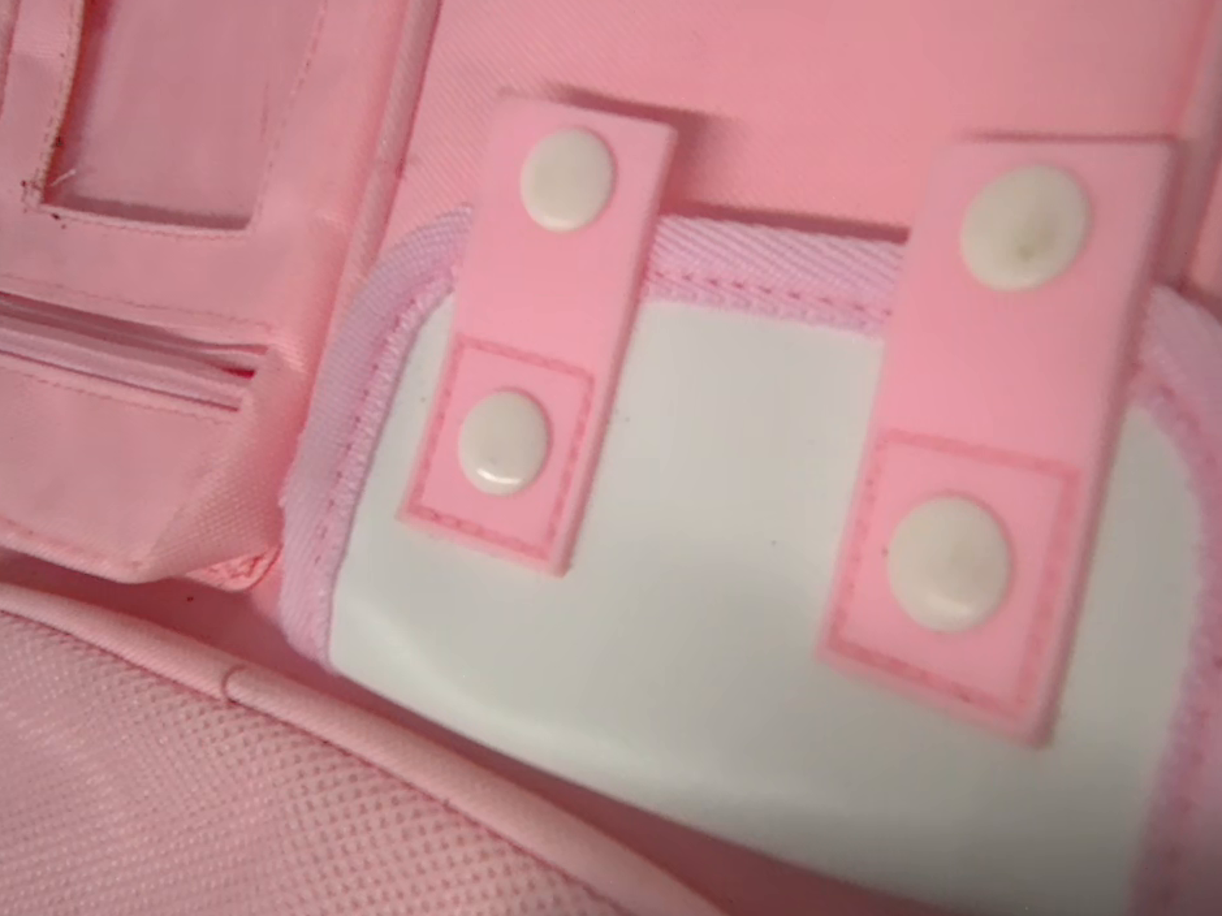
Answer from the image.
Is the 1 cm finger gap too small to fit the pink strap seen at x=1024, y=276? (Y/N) Y
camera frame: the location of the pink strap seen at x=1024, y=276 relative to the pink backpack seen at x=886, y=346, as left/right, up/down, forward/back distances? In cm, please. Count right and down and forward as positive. (+1.3, -0.6, -0.6)
